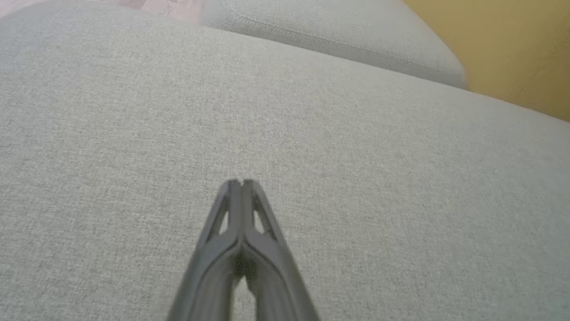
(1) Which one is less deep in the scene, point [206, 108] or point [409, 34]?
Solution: point [206, 108]
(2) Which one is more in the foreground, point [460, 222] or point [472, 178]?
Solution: point [460, 222]
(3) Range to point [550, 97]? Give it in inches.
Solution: 27.8
